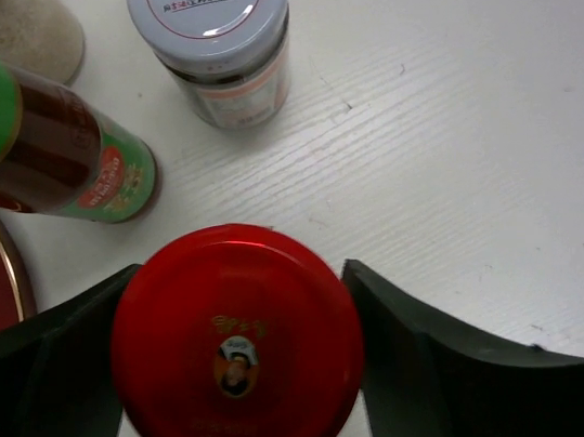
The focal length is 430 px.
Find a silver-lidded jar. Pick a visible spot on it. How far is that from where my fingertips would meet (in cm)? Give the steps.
Where the fingertips would meet: pixel (244, 272), depth: about 14.9 cm
Silver-lidded jar: pixel (209, 13), depth: about 15.6 cm
Ahead = object depth - fingertip depth = 15.6 - 14.9 = 0.7 cm
Right of the fingertips: about -1.3 cm
Down from the fingertips: about -9.4 cm
Total distance = sqrt(ahead^2 + right^2 + down^2) = sqrt(0.7^2 + (-1.3)^2 + (-9.4)^2) = 9.5 cm
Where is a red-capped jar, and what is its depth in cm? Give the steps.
Position in the image: (238, 338)
Edge pixels: (112, 348), (362, 348)
Size in pixels = 362 - 112 = 250 px
Actual size: about 5.7 cm
Distance from the camera = focal length * actual size / size in pixels = 430 * 5.7 / 250 = 9.8 cm
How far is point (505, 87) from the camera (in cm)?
24.0
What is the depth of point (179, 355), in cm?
9.5
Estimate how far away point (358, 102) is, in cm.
24.6
